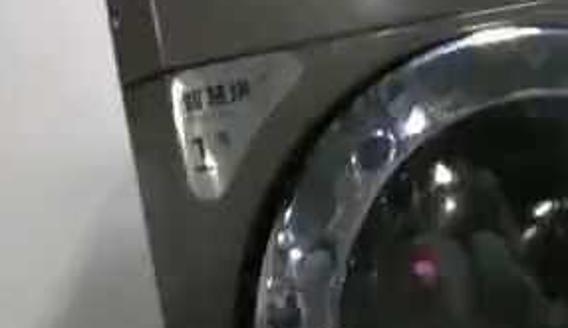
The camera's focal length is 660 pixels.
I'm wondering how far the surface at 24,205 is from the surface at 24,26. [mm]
roughly 387 mm

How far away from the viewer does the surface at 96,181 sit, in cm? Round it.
roughly 131 cm

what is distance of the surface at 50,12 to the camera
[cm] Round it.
roughly 136 cm

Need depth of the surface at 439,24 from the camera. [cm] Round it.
roughly 65 cm

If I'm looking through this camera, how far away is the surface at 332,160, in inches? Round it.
roughly 24 in

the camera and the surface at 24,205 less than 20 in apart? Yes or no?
no

